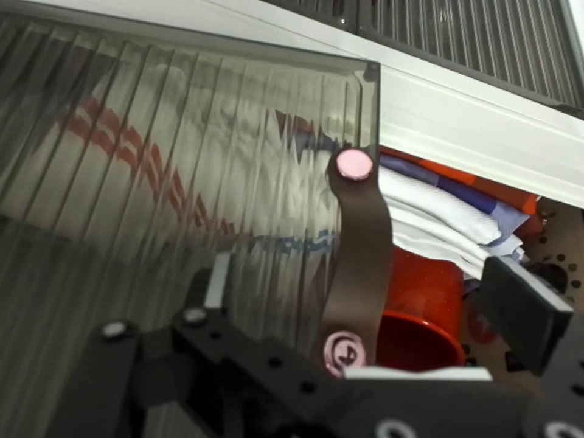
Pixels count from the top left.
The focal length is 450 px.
What is the distance between the camera and the spot at pixel x=472, y=28? Give it in inches. Use a full sentence.

In this image, the depth of the spot at pixel x=472, y=28 is roughly 12.8 in.

From where this photo was taken, how far away is the red container @ x=424, y=285? Give it in inches. Use a full sentence.

Seen from the camera, the red container @ x=424, y=285 lies at a depth of 12.1 in.

How far off is the spot at pixel x=500, y=163 from whoever took this picture? Give it in inches. Use a full sentence.

Looking through the camera, the spot at pixel x=500, y=163 is about 10.8 in away.

Depth estimate for the spot at pixel x=387, y=47, please. Give it in inches. Use a full sentence.

The image puts the spot at pixel x=387, y=47 at a depth of 11.2 in.

Give the depth of the spot at pixel x=543, y=132 relative to the camera. Give it in inches. Use a full sentence.

The range from the camera to the spot at pixel x=543, y=132 is 11.7 in.

How far does the spot at pixel x=107, y=342 lie from the point of view of this shot? Give it in inches. Use a full sentence.

The camera depth at the spot at pixel x=107, y=342 is 4.0 in.

Compute the depth of the spot at pixel x=439, y=345 in camera coordinates. Give it in inches. Use a full sentence.

The spot at pixel x=439, y=345 lies at roughly 12.4 in from the camera.

